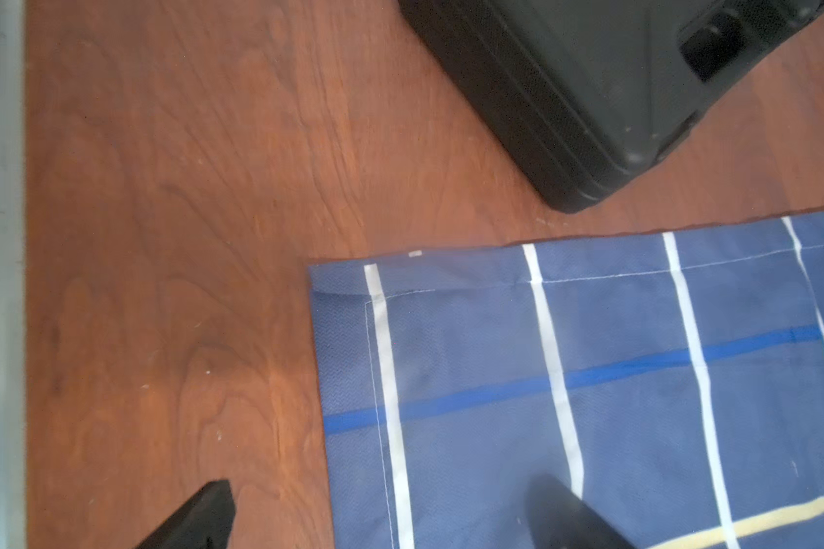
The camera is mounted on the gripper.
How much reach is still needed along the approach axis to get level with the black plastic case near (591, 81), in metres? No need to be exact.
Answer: 0.13 metres
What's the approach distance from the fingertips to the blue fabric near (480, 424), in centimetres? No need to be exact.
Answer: 8 centimetres
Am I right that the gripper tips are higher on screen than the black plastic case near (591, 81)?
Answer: no
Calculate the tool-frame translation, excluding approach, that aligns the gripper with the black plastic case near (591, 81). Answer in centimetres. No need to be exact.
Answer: 10 centimetres right, 10 centimetres up
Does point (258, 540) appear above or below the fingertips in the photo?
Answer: below
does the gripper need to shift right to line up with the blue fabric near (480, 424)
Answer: yes
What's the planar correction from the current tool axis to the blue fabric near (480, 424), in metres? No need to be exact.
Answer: 0.06 metres right, 0.07 metres down
